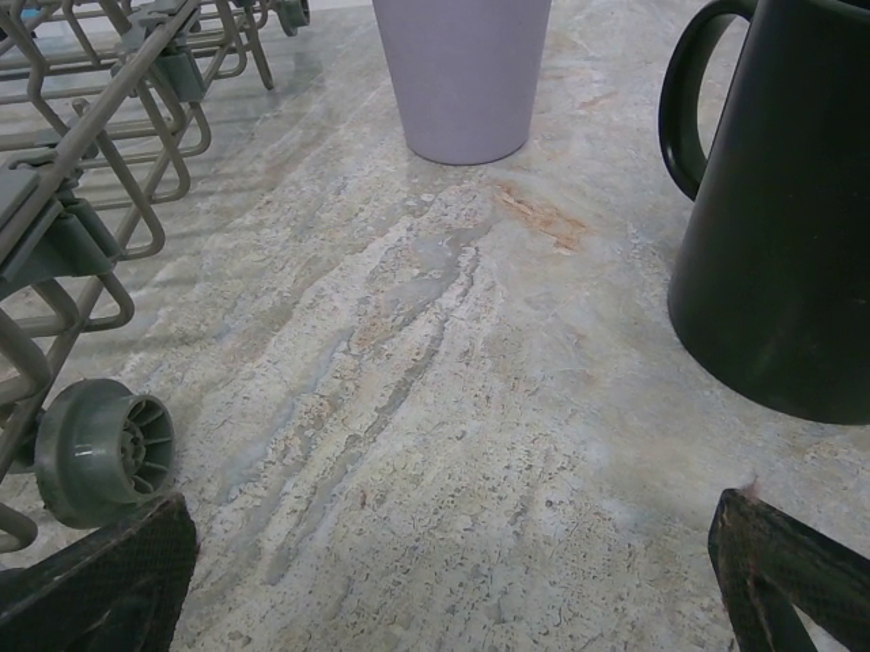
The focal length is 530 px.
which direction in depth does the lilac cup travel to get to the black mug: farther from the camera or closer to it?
closer
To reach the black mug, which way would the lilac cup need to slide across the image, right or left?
right
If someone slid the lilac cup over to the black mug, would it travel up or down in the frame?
down
